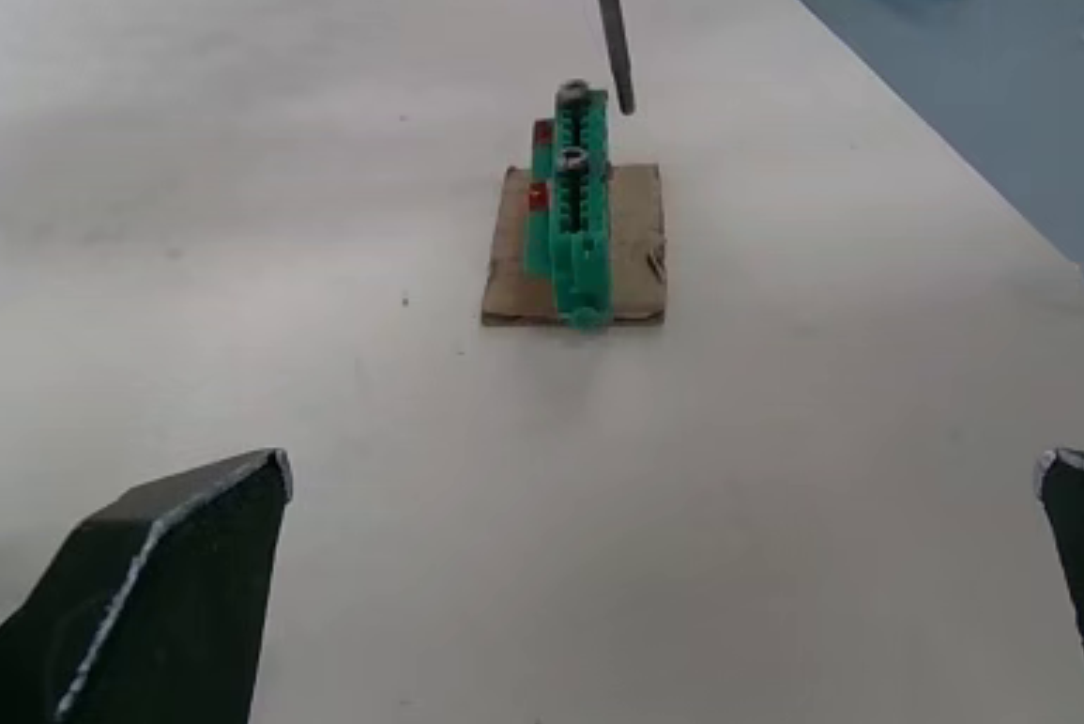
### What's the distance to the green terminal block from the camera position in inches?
6.8 inches.

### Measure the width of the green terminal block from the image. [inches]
0.5 inches.

